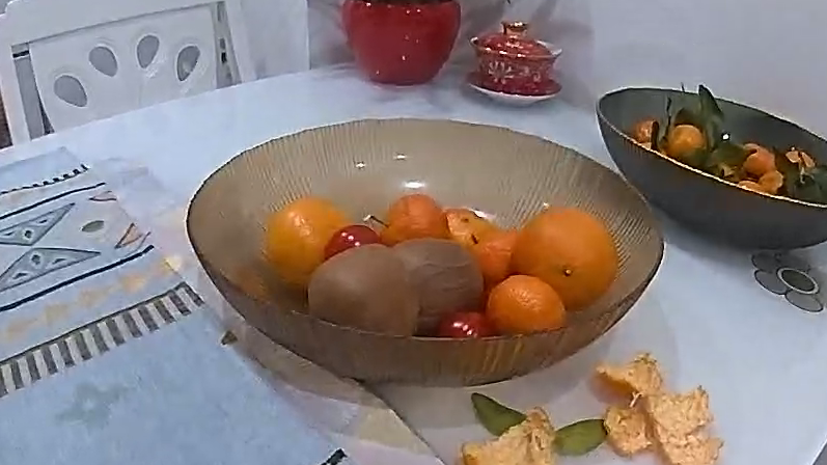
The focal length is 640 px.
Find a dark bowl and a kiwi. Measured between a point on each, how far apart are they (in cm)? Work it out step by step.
Dark bowl: at (705, 202), depth ≈ 41.1 cm
Kiwi: at (364, 288), depth ≈ 30.4 cm
Gap across the image ≈ 26.3 cm
Depth gap = 41.1 − 30.4 = 10.7 cm
Total distance = √(gap across the image² + depth gap²) = √(26.3² + 10.7²) = 28.4 cm
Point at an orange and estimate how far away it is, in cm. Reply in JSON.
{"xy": [566, 245], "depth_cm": 33.1}
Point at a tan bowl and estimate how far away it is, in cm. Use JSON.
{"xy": [508, 174], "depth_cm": 44.7}
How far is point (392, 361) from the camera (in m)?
0.272
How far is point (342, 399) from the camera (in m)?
0.310
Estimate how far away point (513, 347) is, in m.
0.256
